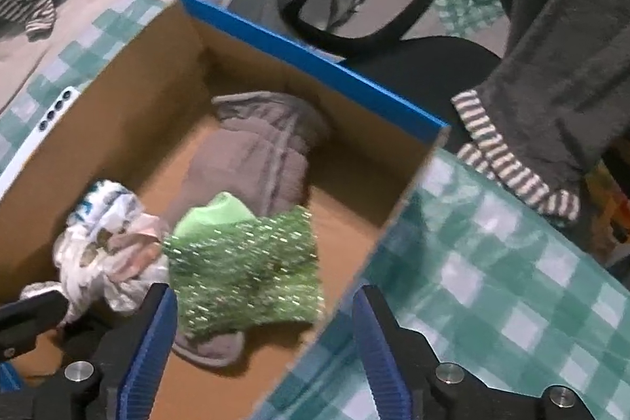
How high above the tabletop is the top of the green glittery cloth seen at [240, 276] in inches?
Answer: Roughly 3.2 inches.
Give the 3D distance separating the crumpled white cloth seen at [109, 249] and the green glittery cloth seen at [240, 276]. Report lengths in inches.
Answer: Roughly 4.2 inches.
